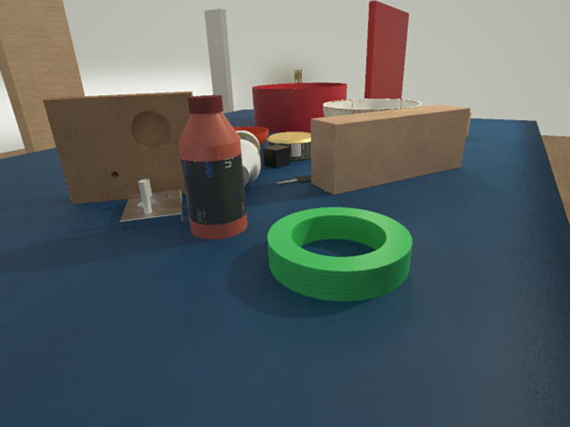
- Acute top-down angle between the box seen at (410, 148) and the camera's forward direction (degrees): 64
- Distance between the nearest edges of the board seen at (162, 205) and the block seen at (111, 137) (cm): 1.3
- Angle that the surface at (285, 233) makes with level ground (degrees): 0
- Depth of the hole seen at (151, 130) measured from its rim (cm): 0.9
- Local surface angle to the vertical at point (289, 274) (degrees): 0
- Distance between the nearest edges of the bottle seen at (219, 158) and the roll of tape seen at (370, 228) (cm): 4.7
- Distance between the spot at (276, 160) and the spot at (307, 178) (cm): 7.8
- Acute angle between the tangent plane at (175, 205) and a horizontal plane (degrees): 0
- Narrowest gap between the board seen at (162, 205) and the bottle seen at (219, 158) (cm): 1.5
